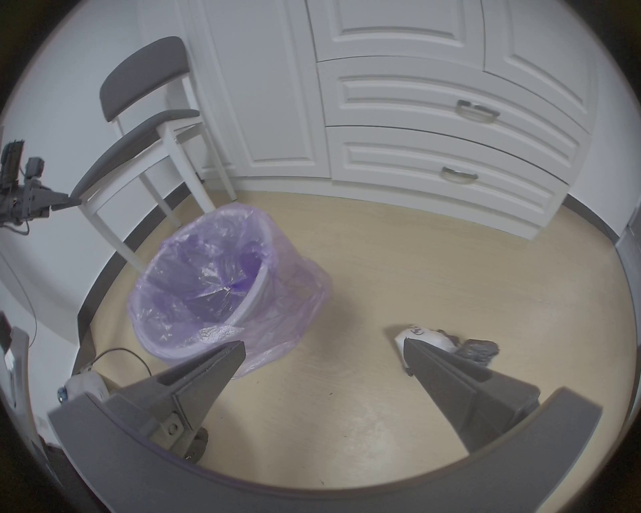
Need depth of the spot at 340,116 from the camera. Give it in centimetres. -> From the viewpoint of this photo, the spot at 340,116 is 39.7 centimeters away.
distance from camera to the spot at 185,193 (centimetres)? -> From the look of it, the spot at 185,193 is 92.5 centimeters from the camera.
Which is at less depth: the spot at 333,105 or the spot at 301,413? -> Between the spot at 333,105 and the spot at 301,413, the one that comes first in depth is the spot at 301,413.
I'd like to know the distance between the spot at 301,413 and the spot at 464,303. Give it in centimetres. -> A straight line from the spot at 301,413 to the spot at 464,303 would be 42.9 centimeters long.
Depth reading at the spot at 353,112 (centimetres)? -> In this image, the depth of the spot at 353,112 is roughly 37.6 centimeters.
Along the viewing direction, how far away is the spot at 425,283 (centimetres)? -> From the look of it, the spot at 425,283 is 38.4 centimeters from the camera.
